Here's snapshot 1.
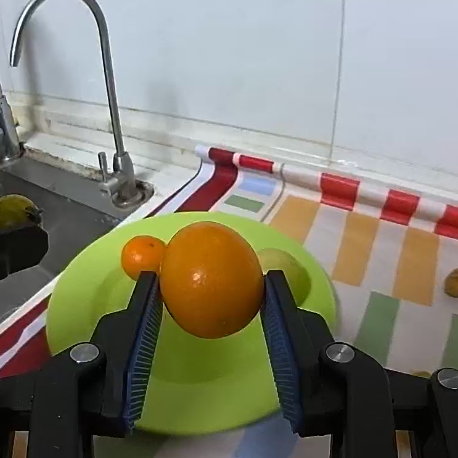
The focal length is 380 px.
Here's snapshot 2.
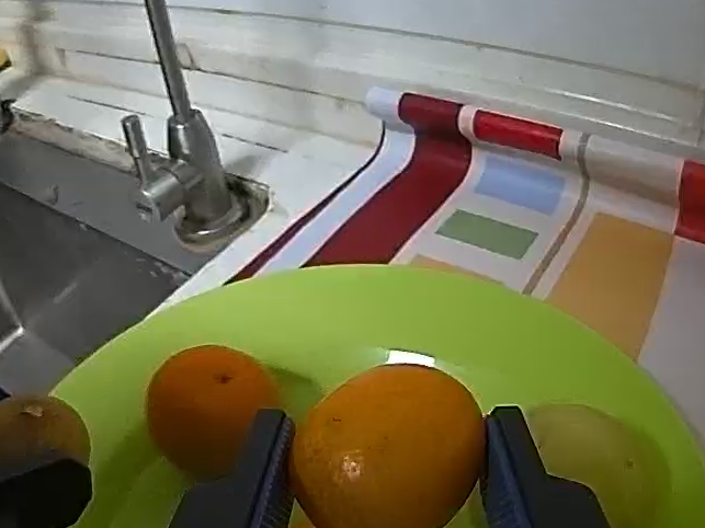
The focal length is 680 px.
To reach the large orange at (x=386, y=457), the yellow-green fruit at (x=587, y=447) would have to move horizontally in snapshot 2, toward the left.
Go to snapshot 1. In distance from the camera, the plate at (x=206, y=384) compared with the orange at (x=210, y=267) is farther.
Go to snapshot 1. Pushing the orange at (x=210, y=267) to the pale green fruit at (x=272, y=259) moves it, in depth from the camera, farther
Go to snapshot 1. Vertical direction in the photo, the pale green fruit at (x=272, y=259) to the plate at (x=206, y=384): down.
